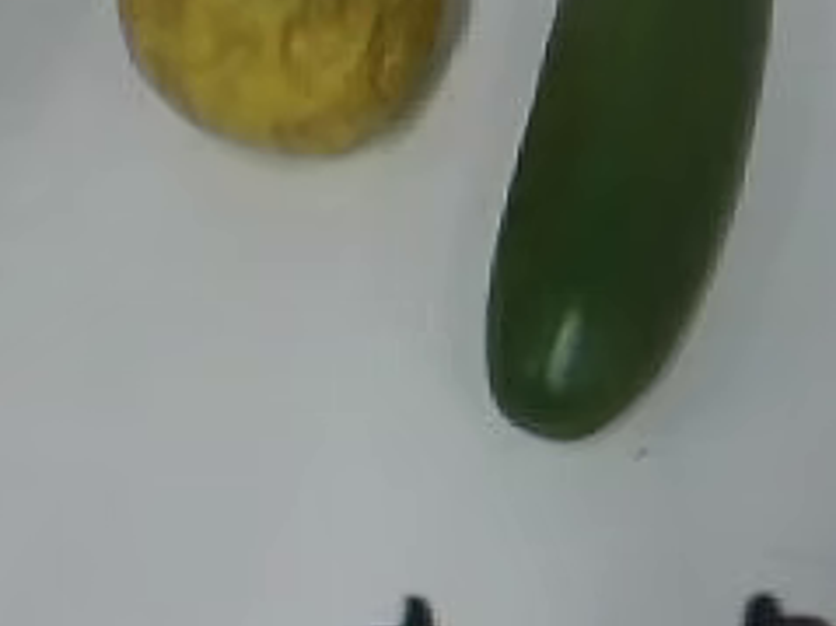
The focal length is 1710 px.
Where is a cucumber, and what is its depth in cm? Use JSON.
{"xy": [645, 103], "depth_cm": 36.3}
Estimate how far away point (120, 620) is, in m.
0.353
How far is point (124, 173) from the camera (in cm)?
39.8
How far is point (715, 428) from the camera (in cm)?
37.2
